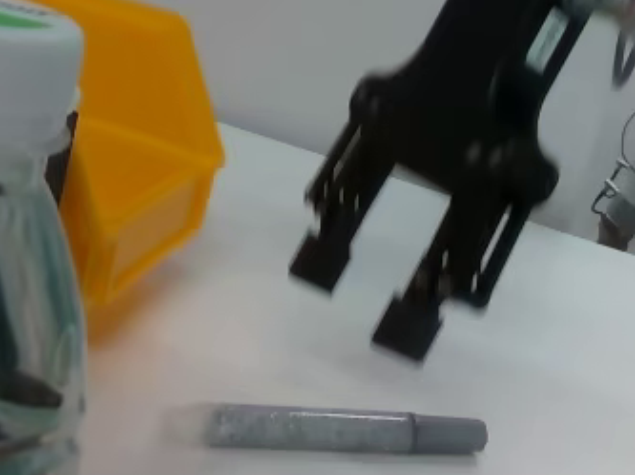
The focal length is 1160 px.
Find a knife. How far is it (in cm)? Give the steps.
Position in the image: (344, 430)
Edge pixels: (168, 423), (486, 436)
Size in pixels = √((486 - 168)² + (436 - 423)²) = 318 px
Physical size ≈ 12.5 cm
Distance from the camera = focal length × physical size / size in pixels = 1160 × 12.5 / 318 = 45.6 cm
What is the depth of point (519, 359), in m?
0.548
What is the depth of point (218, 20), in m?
0.850
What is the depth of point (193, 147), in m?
0.540
